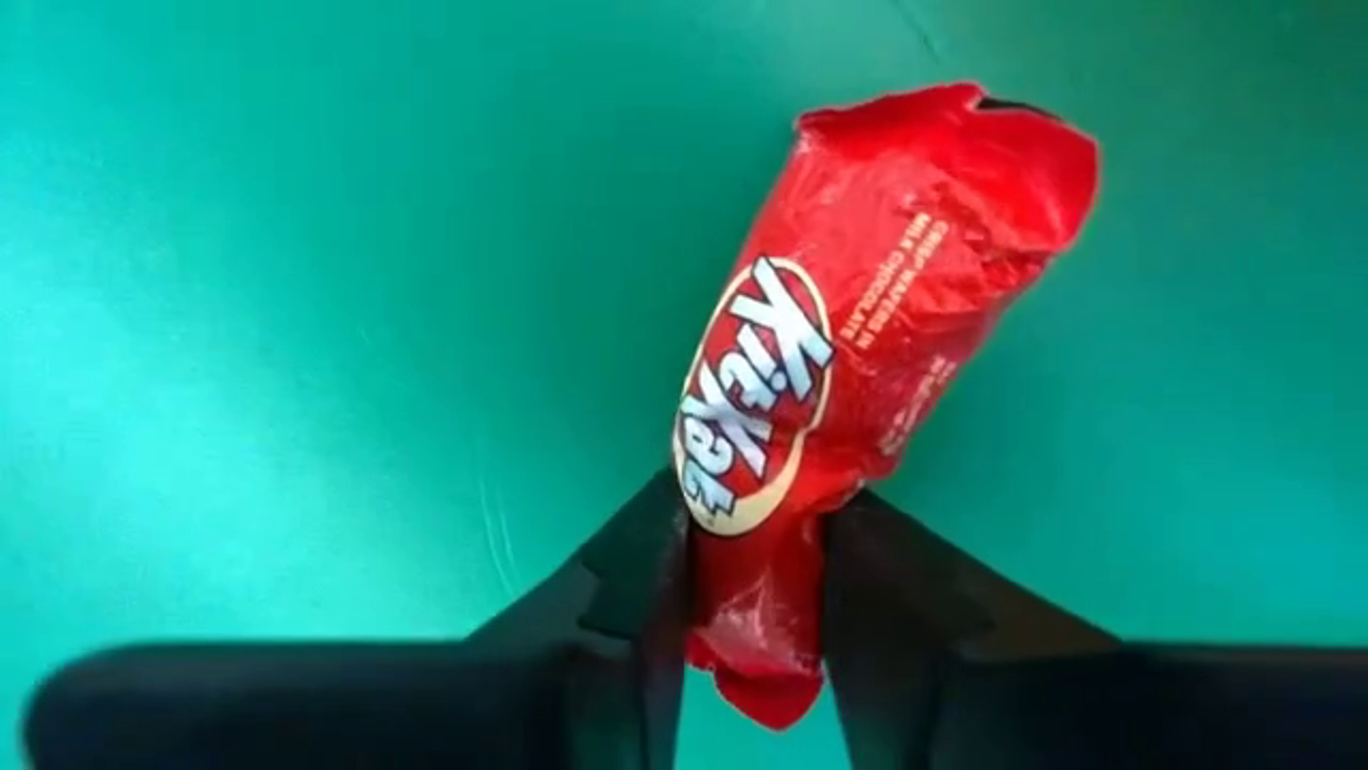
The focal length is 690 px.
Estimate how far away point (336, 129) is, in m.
0.091
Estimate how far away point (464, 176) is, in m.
0.092
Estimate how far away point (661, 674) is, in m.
0.068
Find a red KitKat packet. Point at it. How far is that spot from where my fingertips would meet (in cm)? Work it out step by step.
Where the fingertips would meet: pixel (747, 500), depth ≈ 10.9 cm
Red KitKat packet: pixel (928, 204), depth ≈ 7.4 cm
Ahead = object depth - fingertip depth = 7.4 - 10.9 = -3.5 cm
Right of the fingertips ≈ 1.6 cm
Down from the fingertips ≈ -3.8 cm
Straight-line distance = √(ahead² + right² + down²) = √((-3.5)² + 1.6² + (-3.8)²) = 5.4 cm
